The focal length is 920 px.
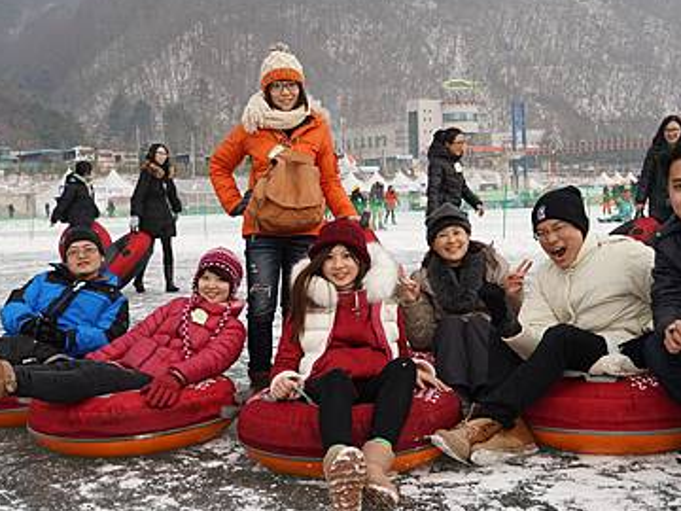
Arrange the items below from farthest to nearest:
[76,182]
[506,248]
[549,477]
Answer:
[506,248] > [76,182] > [549,477]

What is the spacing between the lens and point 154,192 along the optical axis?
370 inches

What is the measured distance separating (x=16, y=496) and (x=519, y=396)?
6.32 feet

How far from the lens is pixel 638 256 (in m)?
3.82

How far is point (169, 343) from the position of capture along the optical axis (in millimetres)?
4248

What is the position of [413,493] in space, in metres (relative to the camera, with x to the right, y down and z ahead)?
(0.26, 0.85, 3.26)

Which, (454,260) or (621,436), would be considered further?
(454,260)

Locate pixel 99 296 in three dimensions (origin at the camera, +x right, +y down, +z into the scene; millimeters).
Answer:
(-1193, 202, 4589)

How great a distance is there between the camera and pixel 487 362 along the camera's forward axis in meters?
4.05

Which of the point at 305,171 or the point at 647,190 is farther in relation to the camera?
the point at 647,190

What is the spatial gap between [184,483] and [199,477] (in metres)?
0.08

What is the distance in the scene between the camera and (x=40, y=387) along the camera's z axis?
378 centimetres

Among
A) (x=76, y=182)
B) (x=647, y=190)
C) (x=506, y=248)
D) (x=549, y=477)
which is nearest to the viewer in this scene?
(x=549, y=477)

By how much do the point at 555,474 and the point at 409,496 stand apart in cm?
59

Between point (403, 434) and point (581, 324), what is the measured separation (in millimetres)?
967

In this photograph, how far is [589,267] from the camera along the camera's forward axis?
12.7 ft

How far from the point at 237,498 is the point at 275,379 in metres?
0.53

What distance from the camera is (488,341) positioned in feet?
13.3

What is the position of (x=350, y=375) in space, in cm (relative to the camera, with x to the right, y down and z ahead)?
(4, 48, 365)

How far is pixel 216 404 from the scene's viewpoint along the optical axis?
4.01 m

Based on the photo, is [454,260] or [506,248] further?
[506,248]

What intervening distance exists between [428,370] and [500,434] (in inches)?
15.3

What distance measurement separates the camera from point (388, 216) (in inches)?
1265
